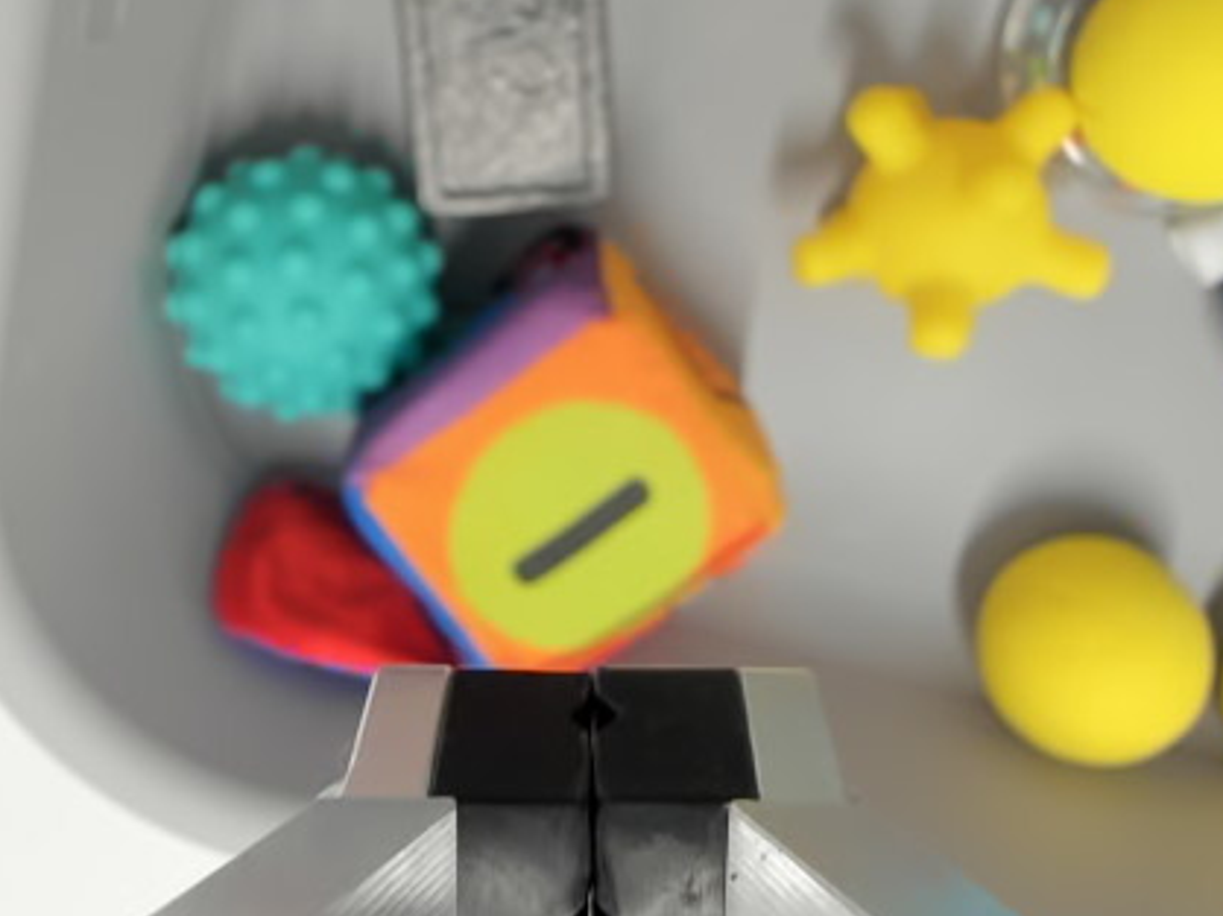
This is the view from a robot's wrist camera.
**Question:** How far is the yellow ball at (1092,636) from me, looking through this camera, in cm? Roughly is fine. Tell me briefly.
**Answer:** Along the camera's viewing axis, the yellow ball at (1092,636) is 39 centimetres out.

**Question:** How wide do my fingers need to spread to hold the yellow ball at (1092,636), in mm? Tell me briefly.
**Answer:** For the yellow ball at (1092,636), the width is 60 millimetres.

